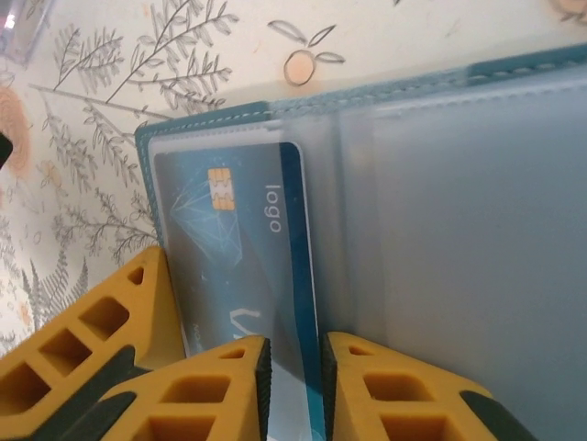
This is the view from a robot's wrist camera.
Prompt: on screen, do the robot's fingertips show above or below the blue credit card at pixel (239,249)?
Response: below

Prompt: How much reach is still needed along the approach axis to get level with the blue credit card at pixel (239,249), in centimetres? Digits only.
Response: 1.4

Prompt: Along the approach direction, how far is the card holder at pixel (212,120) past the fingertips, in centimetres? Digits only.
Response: 3.5

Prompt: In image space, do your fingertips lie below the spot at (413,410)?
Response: no

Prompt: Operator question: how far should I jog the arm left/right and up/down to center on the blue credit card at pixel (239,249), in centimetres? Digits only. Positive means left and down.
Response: +1.5, -2.2

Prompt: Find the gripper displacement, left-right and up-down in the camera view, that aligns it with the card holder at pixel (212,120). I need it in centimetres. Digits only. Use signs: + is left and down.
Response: +2.4, -5.2

